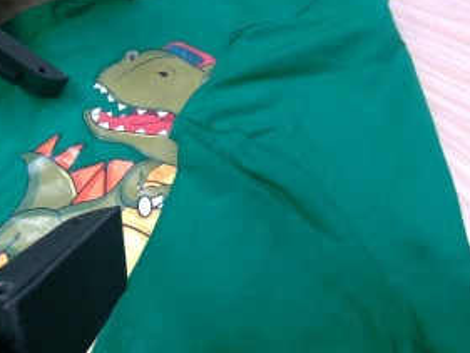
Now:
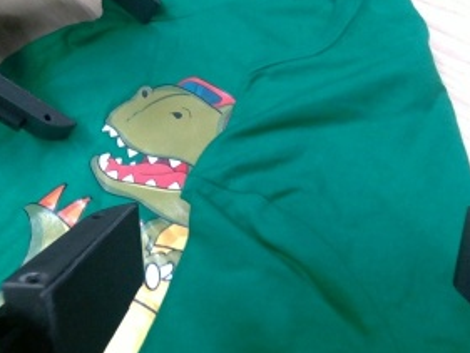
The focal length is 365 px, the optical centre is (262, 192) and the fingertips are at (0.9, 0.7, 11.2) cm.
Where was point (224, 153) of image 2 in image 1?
[207, 100]
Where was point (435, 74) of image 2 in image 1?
[395, 30]
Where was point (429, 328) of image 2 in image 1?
[394, 235]
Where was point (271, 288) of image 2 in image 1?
[254, 209]
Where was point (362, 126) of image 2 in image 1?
[331, 76]
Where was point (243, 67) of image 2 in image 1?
[222, 32]
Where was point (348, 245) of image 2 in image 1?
[322, 171]
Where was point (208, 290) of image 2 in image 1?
[196, 214]
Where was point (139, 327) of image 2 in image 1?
[134, 247]
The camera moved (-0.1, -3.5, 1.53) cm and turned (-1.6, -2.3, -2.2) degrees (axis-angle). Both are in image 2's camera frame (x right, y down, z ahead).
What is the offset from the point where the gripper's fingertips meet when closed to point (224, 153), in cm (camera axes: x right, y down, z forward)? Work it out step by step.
In image 1: (207, 100)
Lens distortion: small
Corrected for the turn = (207, 100) rotated by (1.6, 2.3, 2.2) degrees = (225, 88)
Shift in y = 88 - 153 = -65 px
Pixels from centre = 88 - 192 = -104 px
Depth = (focal length * move down - pixels from centre * move ahead) / shift = (365 * (-3.5) - (-104) * 1.53) / (-65) = (-1277.5 - (-159.12)) / (-65) = -1118.38 / (-65) = 17.2 cm
Right of the camera = (x - centre x) * depth / focal length = (224 - 262) * 17.2 / 365 = -1.8 cm
Down from the camera = (y - centre y) * depth / focal length = (153 - 192) * 17.2 / 365 = -1.8 cm
Offset = (right, down, depth) - fingertips = (-1.8, -1.8, 17.2) - (0.9, 0.7, 11.2) = (-2.7, -2.5, 6.0) cm
Would closing now pinch that exact spot? no
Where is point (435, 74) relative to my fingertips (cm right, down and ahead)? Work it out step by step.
In image 1: (395, 30)
Lens distortion: small
Corrected for the turn = (395, 30) rotated by (1.6, 2.3, 2.2) degrees = (420, 21)
Shift in y = 21 - 74 = -53 px
Pixels from centre = 21 - 192 = -171 px
Depth = (focal length * move down - pixels from centre * move ahead) / shift = (365 * (-3.5) - (-171) * 1.53) / (-53) = (-1277.5 - (-261.63)) / (-53) = -1015.87 / (-53) = 19.2 cm
Right of the camera = (x - centre x) * depth / focal length = (435 - 262) * 19.2 / 365 = 9.1 cm
Down from the camera = (y - centre y) * depth / focal length = (74 - 192) * 19.2 / 365 = -6.2 cm
Offset = (right, down, depth) - fingertips = (9.1, -6.2, 19.2) - (0.9, 0.7, 11.2) = (8.2, -6.9, 8.0) cm
Would closing now pinch that exact spot? no
